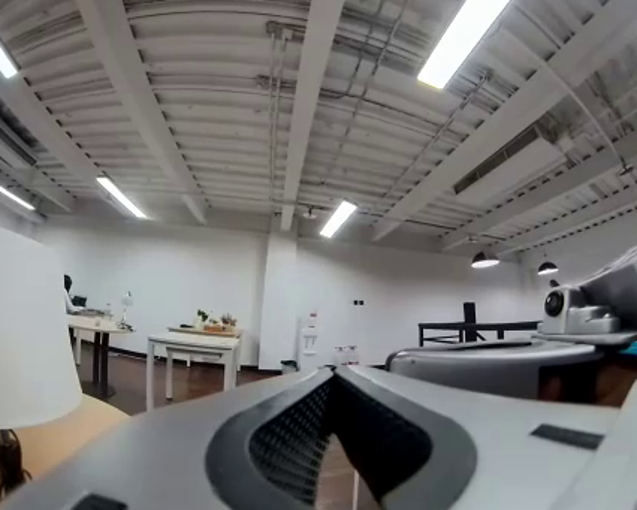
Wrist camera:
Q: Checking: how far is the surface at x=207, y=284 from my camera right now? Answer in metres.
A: 3.900 metres from the camera.
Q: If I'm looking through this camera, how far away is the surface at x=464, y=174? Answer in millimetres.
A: Approximately 2318 millimetres.
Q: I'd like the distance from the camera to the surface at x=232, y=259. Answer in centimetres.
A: 411.2 centimetres, roughly.
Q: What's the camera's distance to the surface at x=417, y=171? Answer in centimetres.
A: I'd say 283.8 centimetres.
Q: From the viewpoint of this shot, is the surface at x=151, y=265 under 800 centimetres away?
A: Yep
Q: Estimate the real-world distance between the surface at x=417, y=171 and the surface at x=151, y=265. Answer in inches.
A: They're about 188.2 inches apart.
